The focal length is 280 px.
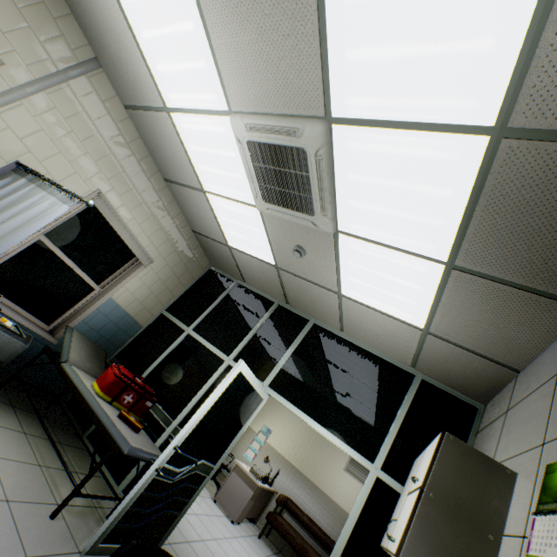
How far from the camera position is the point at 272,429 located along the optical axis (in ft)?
27.6

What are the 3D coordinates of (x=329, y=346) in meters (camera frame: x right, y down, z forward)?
(0.74, 0.99, 4.03)

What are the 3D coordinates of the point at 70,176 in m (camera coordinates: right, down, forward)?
(-2.51, -1.24, 3.37)

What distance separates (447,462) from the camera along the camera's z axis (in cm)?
180

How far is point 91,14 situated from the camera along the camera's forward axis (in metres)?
2.70

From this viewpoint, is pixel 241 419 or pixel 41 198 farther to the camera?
pixel 241 419

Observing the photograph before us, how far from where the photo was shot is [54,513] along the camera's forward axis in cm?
235

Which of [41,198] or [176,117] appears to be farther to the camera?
[176,117]

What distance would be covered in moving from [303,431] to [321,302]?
6.03 m

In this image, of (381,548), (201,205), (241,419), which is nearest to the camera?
(381,548)

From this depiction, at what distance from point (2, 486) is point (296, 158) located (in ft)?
11.6

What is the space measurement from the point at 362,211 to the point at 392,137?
25.7 inches

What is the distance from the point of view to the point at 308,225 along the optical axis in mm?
2803

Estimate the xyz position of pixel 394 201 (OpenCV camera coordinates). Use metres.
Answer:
(0.86, -0.57, 2.07)

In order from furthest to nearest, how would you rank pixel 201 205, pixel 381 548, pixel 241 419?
pixel 201 205 → pixel 241 419 → pixel 381 548

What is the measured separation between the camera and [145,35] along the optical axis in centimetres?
246

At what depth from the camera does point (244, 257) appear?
440 cm

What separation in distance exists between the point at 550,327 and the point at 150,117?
4351 mm

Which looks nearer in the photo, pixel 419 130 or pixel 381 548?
pixel 419 130

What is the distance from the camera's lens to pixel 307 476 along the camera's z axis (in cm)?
748

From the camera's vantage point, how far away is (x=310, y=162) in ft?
7.26

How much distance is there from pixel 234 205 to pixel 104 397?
2.69m

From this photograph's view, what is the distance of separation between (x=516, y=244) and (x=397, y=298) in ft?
3.85
